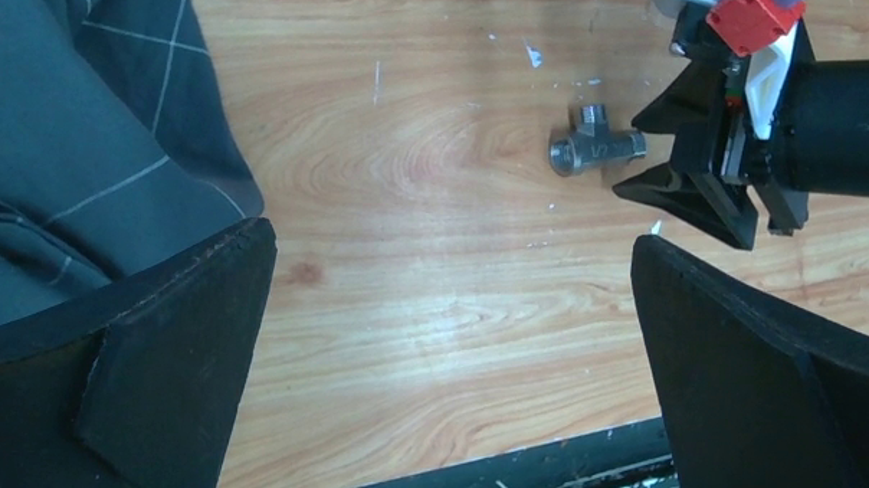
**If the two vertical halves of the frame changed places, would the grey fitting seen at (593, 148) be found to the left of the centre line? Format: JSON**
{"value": "yes"}

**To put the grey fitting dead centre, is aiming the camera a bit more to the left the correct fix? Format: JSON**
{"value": "no"}

